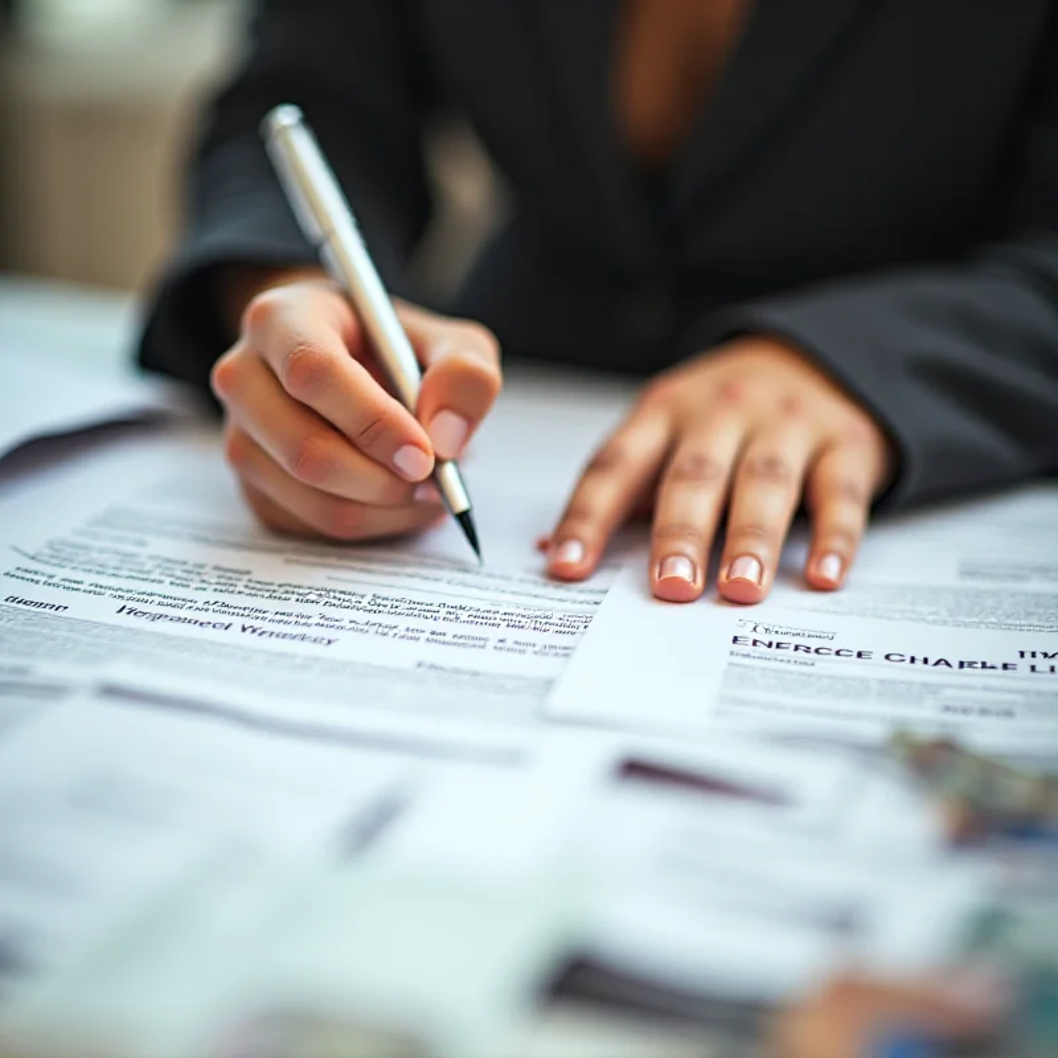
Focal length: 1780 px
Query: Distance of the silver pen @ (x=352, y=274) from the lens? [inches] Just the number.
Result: 18.0
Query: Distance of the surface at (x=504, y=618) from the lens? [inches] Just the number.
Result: 16.1
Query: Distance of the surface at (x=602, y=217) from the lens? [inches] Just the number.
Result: 24.3
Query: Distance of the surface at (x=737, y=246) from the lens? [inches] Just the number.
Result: 24.2
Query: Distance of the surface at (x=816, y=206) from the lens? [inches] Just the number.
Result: 23.7
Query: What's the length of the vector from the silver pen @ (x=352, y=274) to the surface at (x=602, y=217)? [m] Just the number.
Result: 0.180
